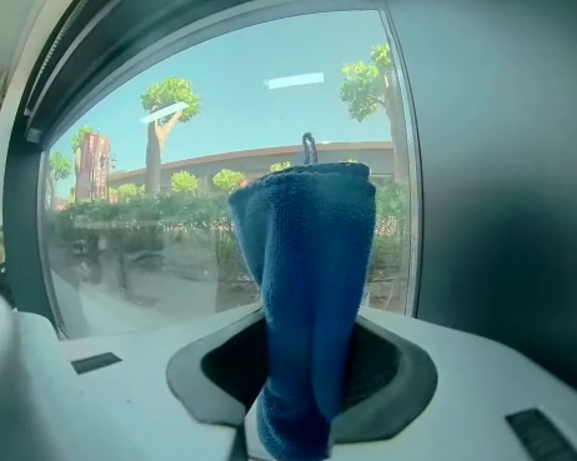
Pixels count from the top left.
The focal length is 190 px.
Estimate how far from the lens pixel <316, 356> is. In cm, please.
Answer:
7.5 cm.
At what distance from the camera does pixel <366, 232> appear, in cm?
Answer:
7.0 cm.
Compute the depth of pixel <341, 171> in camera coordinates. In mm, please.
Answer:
71 mm.
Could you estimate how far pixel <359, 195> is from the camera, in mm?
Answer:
70 mm.
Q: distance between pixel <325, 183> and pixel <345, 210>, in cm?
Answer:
1.3 cm.
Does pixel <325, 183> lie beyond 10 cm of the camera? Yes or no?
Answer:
No.
